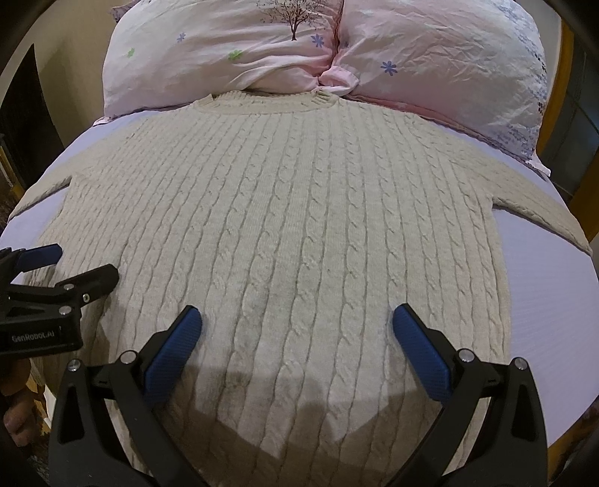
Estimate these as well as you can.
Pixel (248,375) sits 98 millimeters from the camera.
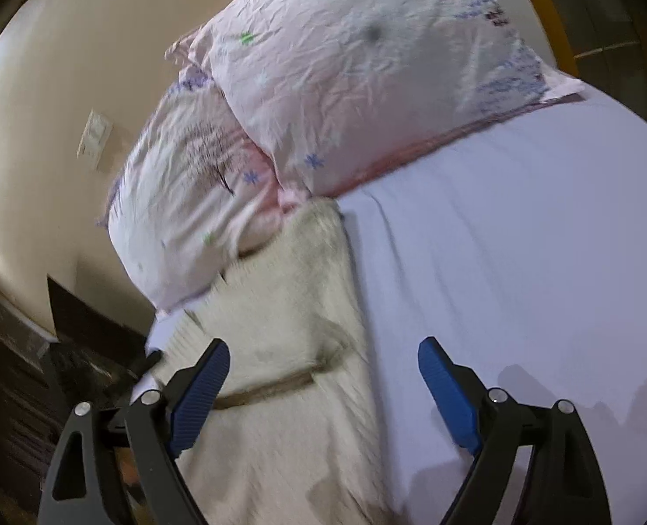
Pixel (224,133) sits 369 millimeters from the camera.
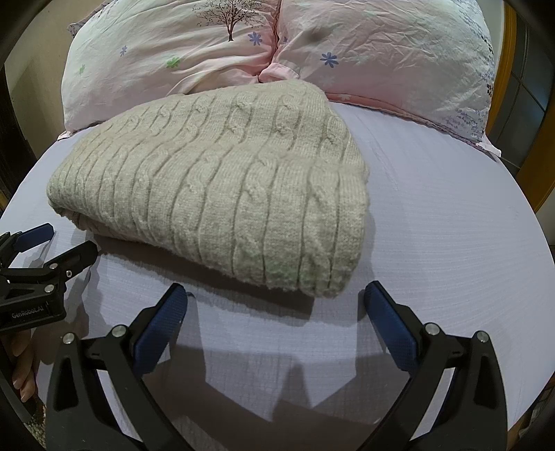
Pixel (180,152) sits 92 millimeters from the camera.
